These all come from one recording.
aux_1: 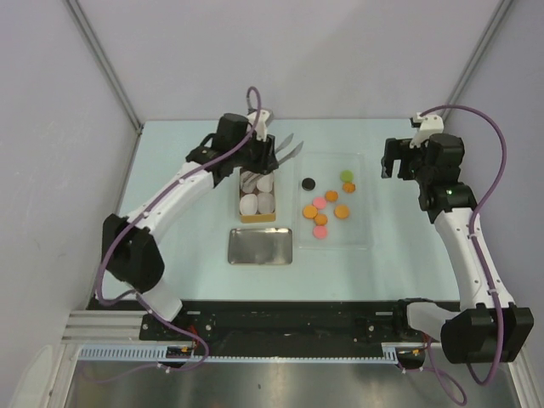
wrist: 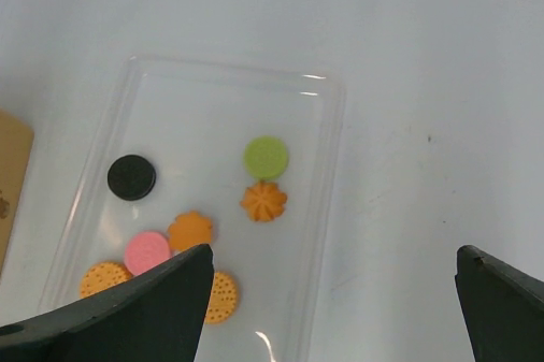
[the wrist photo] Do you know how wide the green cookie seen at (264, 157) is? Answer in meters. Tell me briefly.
Just about 0.046 meters.
